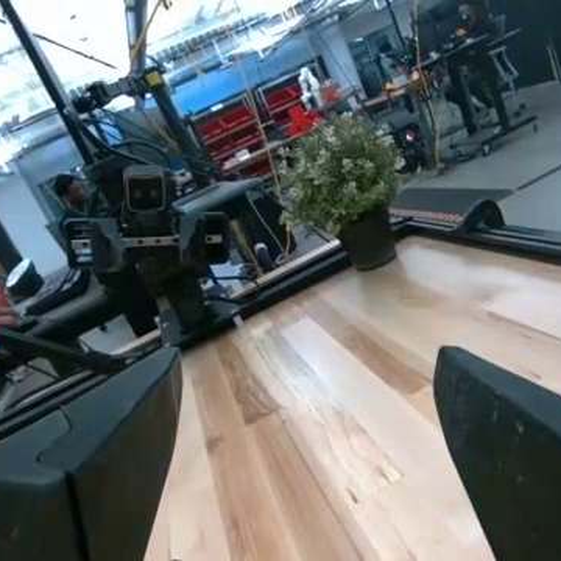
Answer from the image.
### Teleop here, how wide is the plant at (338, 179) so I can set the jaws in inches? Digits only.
6.7

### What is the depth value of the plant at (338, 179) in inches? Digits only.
26.9

